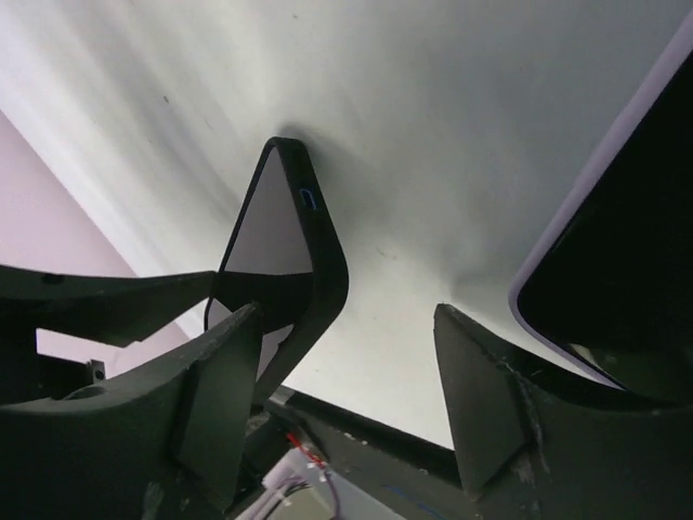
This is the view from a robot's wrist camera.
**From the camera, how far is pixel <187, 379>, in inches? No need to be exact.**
Maybe 3 in.

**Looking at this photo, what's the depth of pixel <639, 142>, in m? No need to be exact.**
It's 0.08 m away.

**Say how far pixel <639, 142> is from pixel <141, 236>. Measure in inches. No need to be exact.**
I get 20 in.

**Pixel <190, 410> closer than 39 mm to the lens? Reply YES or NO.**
NO

